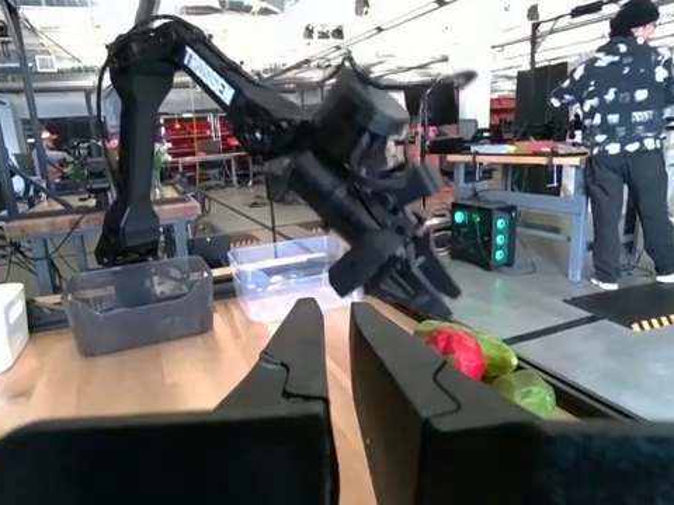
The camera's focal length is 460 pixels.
### Fingertips to the red tomato, what's the distance?
A. 36.1 cm
B. 21.7 cm
A

